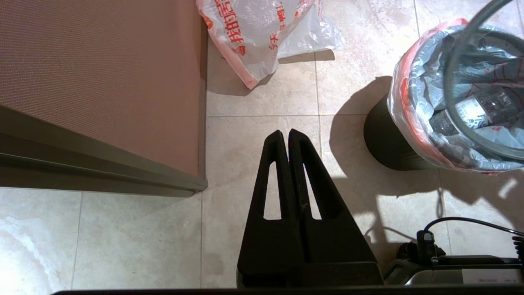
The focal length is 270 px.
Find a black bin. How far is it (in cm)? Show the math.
Pixel: (385, 139)
Endpoints: (370, 109), (410, 170)
Size in the image = sqrt((410 - 370)**2 + (170 - 109)**2) = 73 px
Real size ~ 17.0 cm
Depth = focal length * real size / size in the image = 270 * 17.0 / 73 = 62.9 cm
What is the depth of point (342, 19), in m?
0.821
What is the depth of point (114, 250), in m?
0.661
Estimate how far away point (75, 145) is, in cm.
18.8
